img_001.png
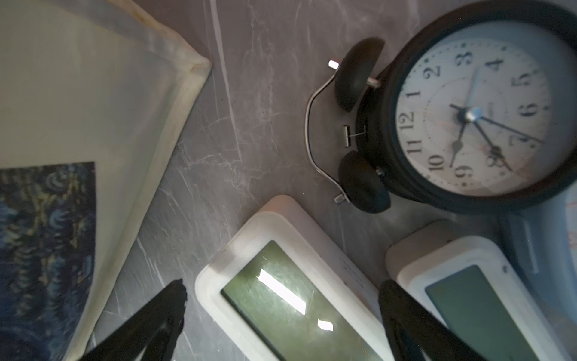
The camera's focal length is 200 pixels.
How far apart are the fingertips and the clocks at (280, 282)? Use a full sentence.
Right now, the clocks at (280, 282) are 0.4 inches from the gripper tips.

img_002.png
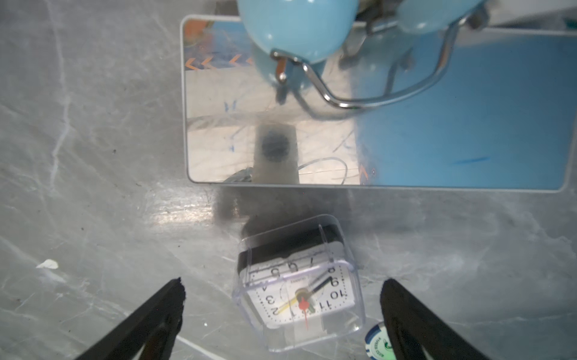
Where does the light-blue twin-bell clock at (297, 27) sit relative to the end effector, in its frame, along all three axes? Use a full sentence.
The fingertips will meet the light-blue twin-bell clock at (297, 27) after a gripper-frame move of 0.1 inches right, 3.8 inches up and 0.0 inches back.

